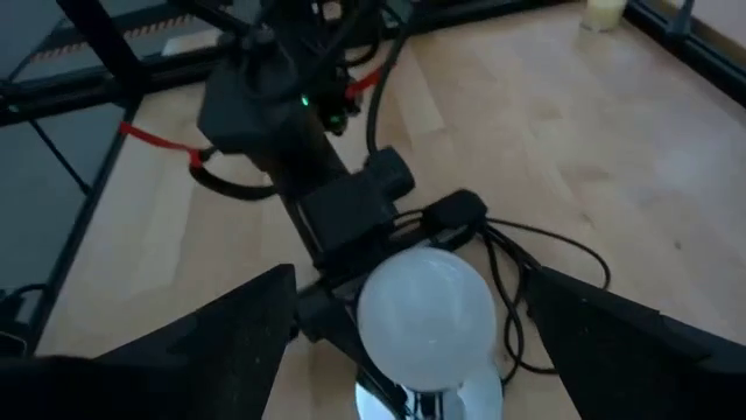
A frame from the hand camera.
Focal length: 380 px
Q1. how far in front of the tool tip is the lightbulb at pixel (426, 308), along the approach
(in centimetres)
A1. Around 3.7 centimetres to go.

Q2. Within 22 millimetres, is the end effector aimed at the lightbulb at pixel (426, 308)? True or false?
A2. False.

